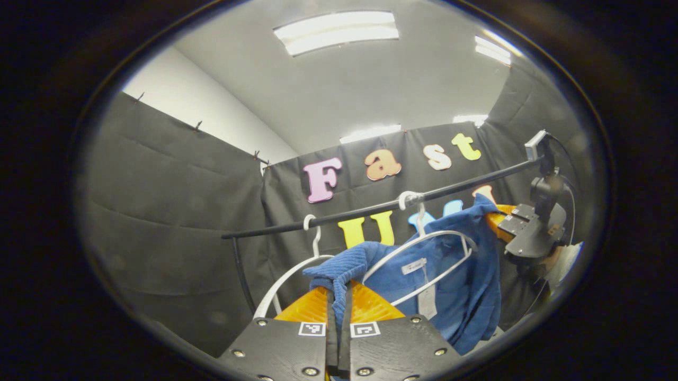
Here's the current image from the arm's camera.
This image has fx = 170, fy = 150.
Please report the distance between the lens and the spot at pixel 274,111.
~202.1 cm
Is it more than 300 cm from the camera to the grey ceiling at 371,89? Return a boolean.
false
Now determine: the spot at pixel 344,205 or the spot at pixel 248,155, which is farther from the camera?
the spot at pixel 248,155
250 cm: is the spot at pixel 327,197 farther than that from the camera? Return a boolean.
false
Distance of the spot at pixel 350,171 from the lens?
~112.9 cm
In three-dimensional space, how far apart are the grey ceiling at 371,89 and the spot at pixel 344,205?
~194.2 cm
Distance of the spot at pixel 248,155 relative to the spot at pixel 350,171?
~85.1 cm
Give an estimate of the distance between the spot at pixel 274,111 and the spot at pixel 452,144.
~221.0 cm
